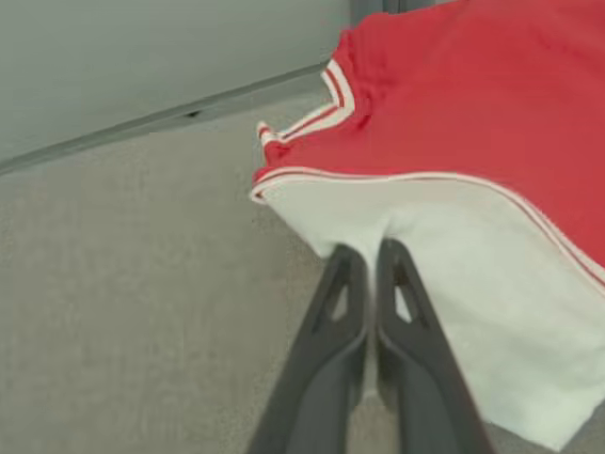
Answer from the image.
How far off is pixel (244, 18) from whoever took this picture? It's 60.6 cm away.
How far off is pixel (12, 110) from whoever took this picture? It's 65.1 cm away.
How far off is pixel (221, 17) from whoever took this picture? It's 59.7 cm away.
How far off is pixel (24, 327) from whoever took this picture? It's 29.1 cm away.
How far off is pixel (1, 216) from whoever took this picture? It's 33.0 cm away.
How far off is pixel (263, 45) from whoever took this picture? It's 64.5 cm away.
